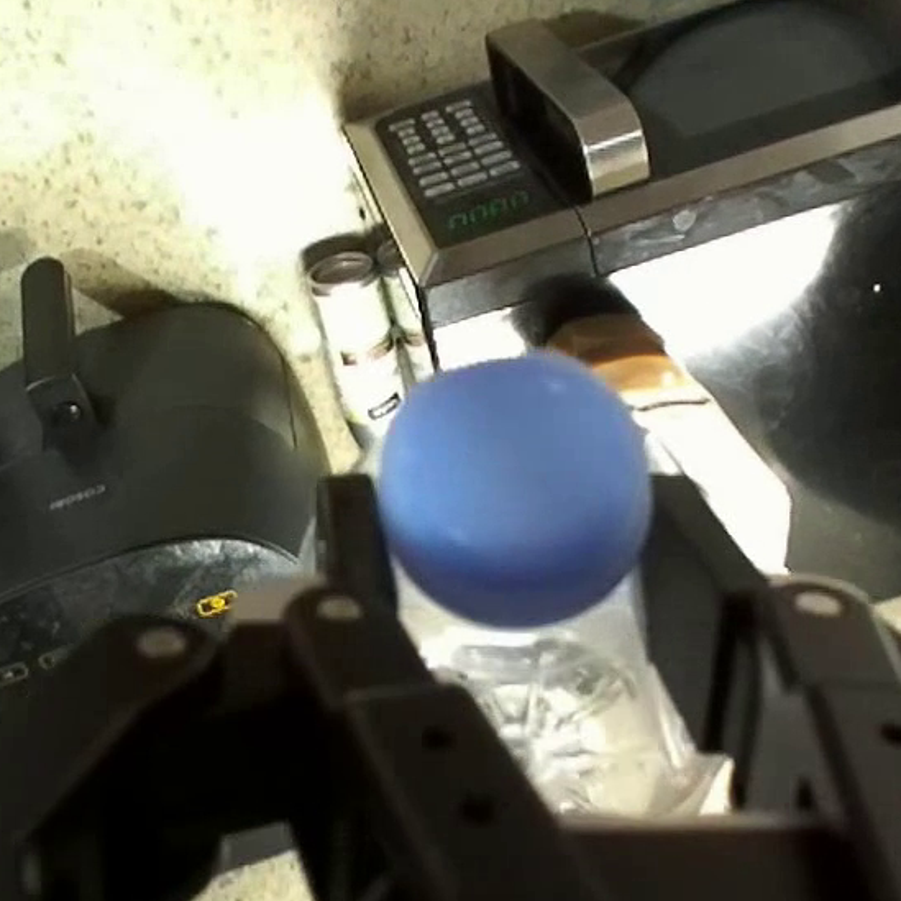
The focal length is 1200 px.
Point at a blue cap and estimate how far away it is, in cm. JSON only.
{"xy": [512, 461], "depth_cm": 14.5}
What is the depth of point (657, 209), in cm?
60.2
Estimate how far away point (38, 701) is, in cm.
11.2
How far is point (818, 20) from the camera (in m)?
0.720
